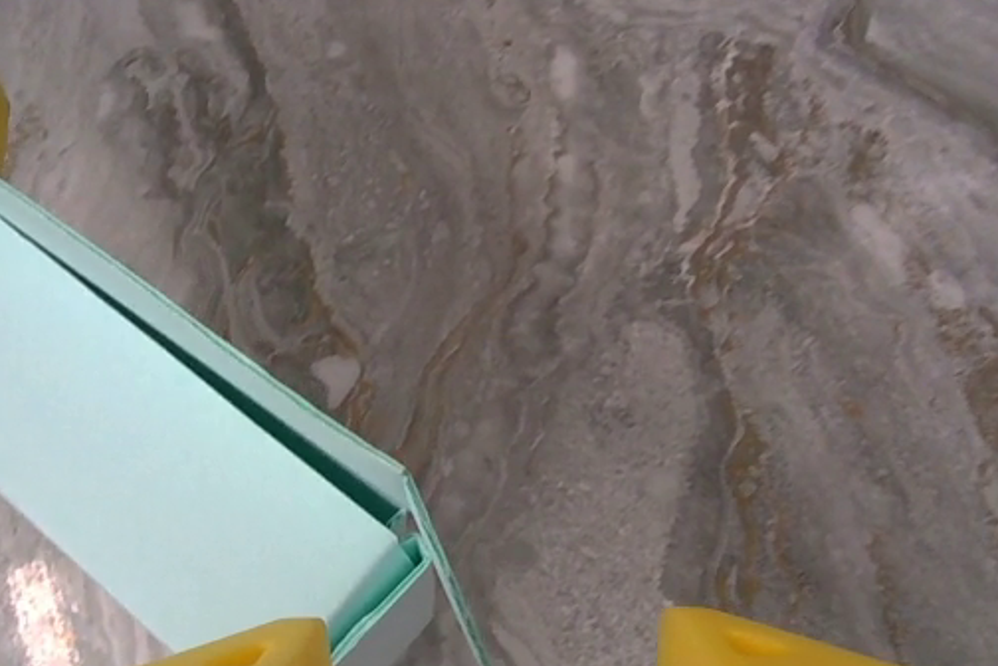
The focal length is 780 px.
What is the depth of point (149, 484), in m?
0.139
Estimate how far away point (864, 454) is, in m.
0.267
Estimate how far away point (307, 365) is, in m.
0.302
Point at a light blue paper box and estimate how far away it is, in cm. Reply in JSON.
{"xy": [230, 512], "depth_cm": 13.8}
